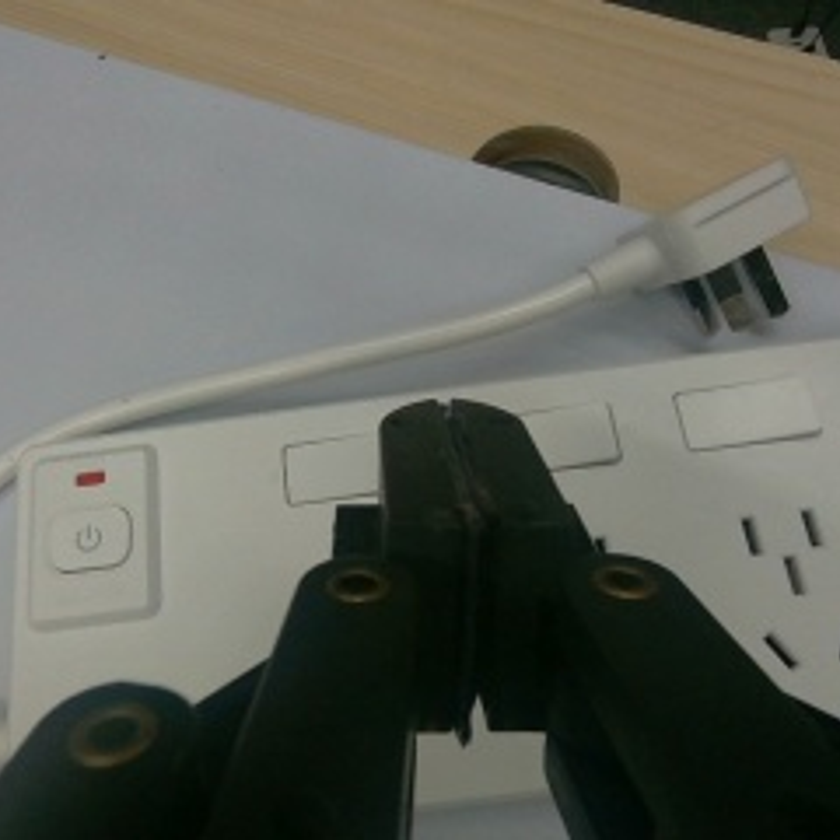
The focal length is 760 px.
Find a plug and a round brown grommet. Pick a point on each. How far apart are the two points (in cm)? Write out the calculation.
Plug: pixel (719, 246), depth ≈ 17.3 cm
Round brown grommet: pixel (547, 155), depth ≈ 25.0 cm
Offset across the image ≈ 5.2 cm
Depth offset = 25.0 - 17.3 = 7.7 cm
Distance = √(offset across the image² + depth offset²) = √(5.2² + 7.7²) = 9.3 cm
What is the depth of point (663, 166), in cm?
24.7
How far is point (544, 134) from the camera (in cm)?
25.3
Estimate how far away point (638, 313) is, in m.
0.205
